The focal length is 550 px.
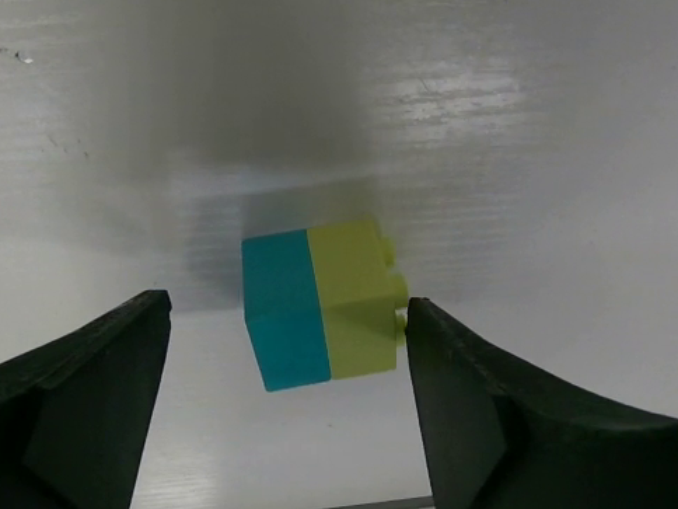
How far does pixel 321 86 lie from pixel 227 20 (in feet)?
0.088

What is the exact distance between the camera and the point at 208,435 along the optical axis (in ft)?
0.735

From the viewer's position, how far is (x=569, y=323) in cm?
20.9

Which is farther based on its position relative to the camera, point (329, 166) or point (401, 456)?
point (401, 456)

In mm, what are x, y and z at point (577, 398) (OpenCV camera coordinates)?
(35, 21, 82)

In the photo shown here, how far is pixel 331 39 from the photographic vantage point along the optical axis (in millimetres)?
126

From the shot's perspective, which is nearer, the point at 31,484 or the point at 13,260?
the point at 31,484

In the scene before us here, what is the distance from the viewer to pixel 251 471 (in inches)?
9.77

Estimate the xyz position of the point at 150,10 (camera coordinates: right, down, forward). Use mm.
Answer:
(-41, -53, 116)

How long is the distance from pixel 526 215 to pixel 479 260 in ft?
0.067

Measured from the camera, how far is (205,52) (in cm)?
12.3

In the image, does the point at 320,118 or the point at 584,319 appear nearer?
the point at 320,118

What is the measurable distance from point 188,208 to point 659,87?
13.0 centimetres

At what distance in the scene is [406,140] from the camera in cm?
14.7

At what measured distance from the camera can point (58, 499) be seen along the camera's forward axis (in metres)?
0.083

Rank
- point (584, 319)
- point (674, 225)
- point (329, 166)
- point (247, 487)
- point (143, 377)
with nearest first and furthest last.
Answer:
point (143, 377), point (329, 166), point (674, 225), point (584, 319), point (247, 487)

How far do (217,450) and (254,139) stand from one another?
14.9cm

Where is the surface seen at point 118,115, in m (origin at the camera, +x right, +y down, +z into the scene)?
(-0.054, -0.034, 0.130)

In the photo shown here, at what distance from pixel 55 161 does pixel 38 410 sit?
0.080m

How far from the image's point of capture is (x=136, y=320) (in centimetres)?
12.0

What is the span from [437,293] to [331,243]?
0.051m

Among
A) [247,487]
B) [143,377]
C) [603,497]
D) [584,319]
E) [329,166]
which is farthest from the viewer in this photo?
[247,487]

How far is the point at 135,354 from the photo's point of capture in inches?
4.69
